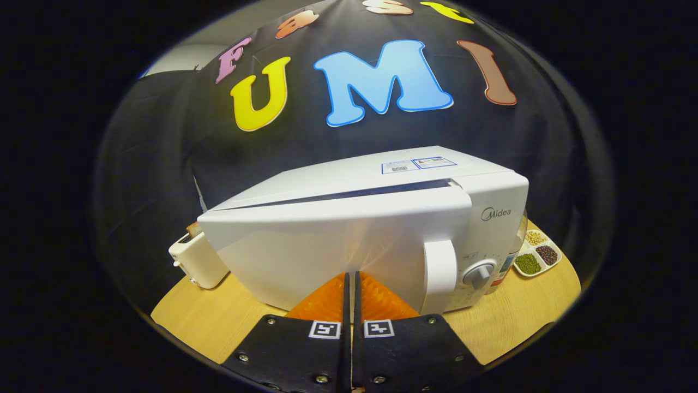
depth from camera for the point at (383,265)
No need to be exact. 5in
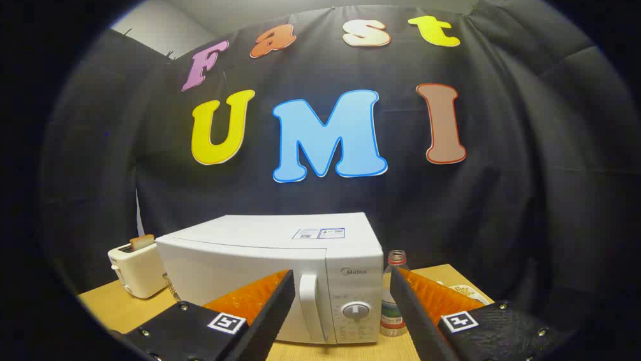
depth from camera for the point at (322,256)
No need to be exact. 9in
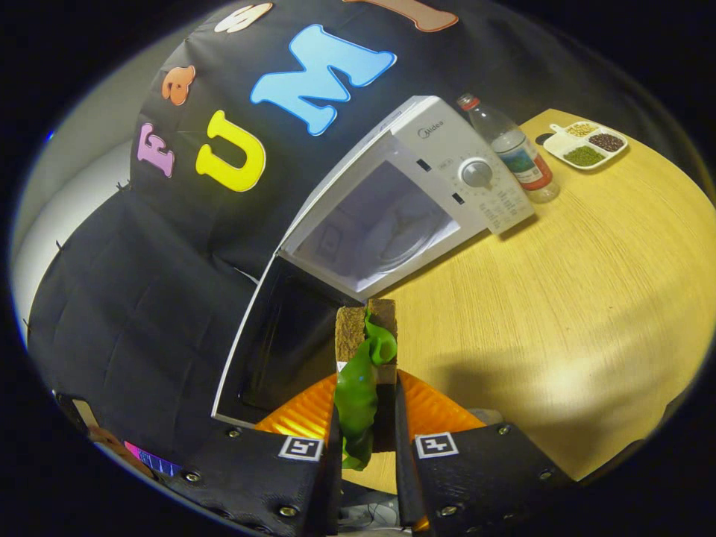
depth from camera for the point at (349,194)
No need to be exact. 13in
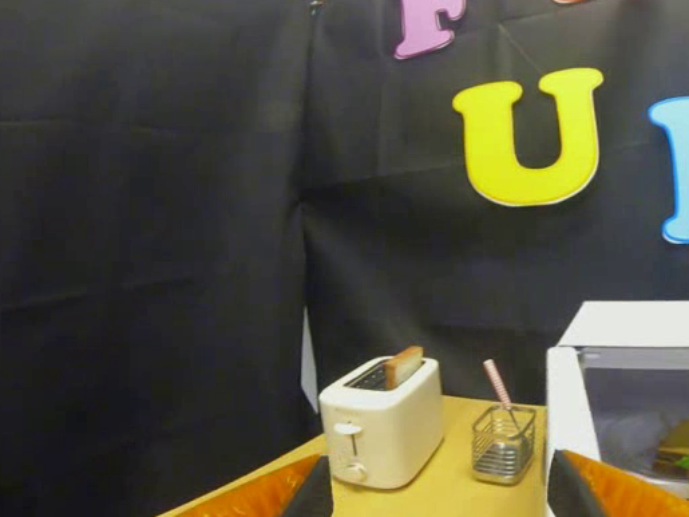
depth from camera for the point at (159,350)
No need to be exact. 32in
